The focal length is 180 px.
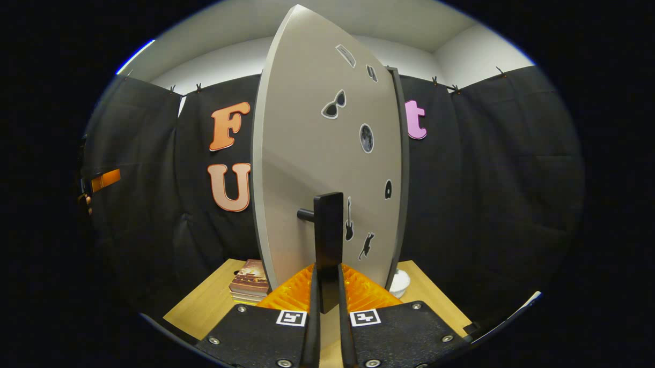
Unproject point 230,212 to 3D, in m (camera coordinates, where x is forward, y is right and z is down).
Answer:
(0.370, -0.240, 0.079)

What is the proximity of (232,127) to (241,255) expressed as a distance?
375 millimetres

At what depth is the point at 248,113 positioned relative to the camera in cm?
35.0

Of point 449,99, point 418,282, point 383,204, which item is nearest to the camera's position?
point 383,204

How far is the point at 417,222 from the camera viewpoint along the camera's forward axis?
0.370 metres

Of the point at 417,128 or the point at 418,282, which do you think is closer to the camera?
the point at 418,282

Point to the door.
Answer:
(326,151)

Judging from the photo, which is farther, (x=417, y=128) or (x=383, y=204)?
(x=417, y=128)

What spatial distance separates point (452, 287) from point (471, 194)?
321mm

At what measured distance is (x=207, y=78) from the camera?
15.66 inches

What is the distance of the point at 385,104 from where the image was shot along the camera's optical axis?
13.3 centimetres

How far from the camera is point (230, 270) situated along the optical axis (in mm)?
314

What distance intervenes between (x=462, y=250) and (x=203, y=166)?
740 millimetres

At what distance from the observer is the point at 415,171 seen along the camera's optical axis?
359 mm

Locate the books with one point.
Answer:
(249, 282)

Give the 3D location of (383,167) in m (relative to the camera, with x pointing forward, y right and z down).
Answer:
(0.134, 0.046, -0.015)

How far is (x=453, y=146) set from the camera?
351 millimetres

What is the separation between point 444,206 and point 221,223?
581mm

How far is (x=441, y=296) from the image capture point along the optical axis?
0.194 metres
